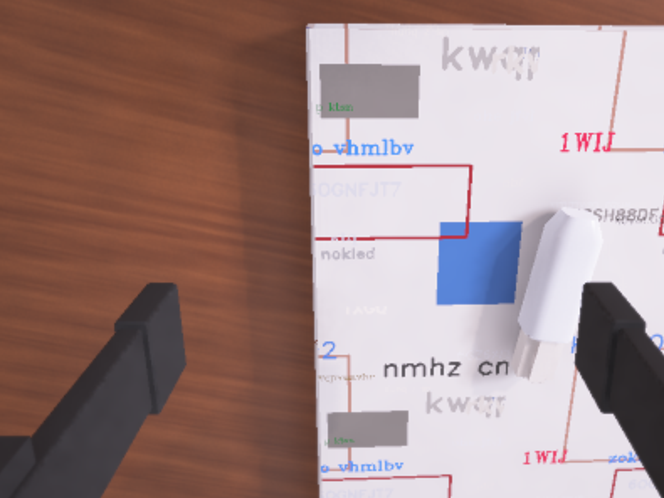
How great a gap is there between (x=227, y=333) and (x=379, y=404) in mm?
56

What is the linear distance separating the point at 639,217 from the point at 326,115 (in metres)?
0.096

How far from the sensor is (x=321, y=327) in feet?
0.656

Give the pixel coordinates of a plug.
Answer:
(555, 291)

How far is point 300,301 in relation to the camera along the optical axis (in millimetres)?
218

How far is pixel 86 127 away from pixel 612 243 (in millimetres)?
159

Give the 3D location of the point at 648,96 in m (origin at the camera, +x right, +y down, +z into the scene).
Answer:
(0.086, -0.042, 0.171)

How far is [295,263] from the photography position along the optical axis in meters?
0.212

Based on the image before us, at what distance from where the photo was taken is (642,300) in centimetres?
19.6

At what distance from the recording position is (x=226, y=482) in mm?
248

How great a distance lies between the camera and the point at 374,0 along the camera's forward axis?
0.591 feet

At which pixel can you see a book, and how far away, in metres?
(463, 238), 0.188 metres

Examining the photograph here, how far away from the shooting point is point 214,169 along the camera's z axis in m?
0.200

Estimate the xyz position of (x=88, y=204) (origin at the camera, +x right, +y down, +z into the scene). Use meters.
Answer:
(-0.074, -0.014, 0.205)

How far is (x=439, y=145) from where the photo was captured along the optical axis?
0.177m
